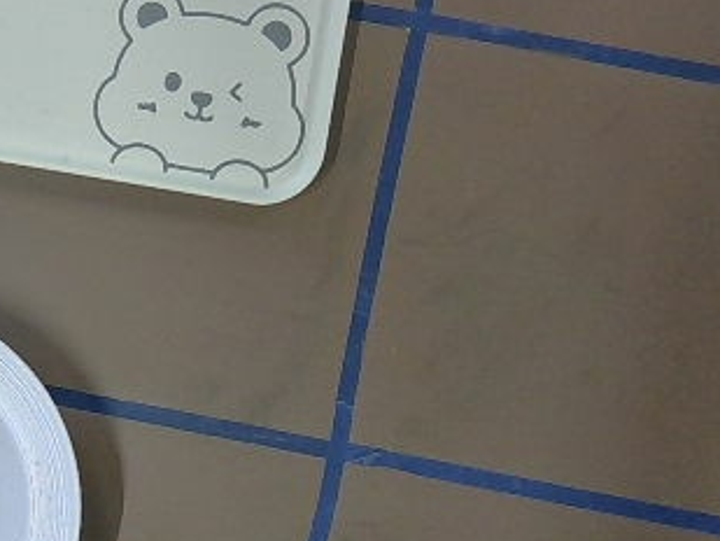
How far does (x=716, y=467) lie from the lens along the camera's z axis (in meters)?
0.606

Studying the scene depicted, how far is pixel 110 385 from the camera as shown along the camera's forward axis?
58.0 centimetres

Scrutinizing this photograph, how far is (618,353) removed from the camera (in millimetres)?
606

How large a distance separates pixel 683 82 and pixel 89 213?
1.081 feet

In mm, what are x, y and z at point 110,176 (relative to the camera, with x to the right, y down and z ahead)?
(-135, -52, 582)

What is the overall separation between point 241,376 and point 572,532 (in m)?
0.197

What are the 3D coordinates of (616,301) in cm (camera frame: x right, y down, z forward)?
(13.7, 1.8, 60.7)

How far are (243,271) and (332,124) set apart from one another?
0.093 meters

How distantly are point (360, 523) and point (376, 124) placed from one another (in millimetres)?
217

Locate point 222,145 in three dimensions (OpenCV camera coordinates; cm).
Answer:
(-7.5, -6.8, 59.1)

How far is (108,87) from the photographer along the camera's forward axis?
0.588m

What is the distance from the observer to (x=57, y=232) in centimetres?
58.3

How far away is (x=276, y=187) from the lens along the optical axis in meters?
0.592

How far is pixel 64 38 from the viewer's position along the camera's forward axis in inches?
23.11

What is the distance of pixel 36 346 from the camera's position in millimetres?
578

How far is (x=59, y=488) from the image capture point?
54.8 cm

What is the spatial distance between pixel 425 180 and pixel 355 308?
0.079 metres

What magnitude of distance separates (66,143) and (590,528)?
35.3cm
